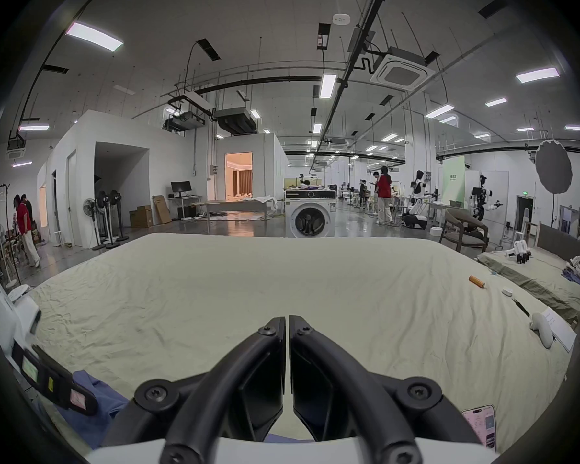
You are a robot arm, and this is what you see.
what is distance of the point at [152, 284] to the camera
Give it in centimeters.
Approximately 47.0 centimeters.

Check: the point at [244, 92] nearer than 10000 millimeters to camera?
yes

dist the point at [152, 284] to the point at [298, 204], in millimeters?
Just about 1777 millimeters.

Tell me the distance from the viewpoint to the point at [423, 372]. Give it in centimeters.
The point at [423, 372] sits about 19.5 centimeters away.

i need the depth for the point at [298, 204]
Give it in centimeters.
Roughly 209.2 centimeters.

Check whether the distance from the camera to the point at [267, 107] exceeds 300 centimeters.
yes

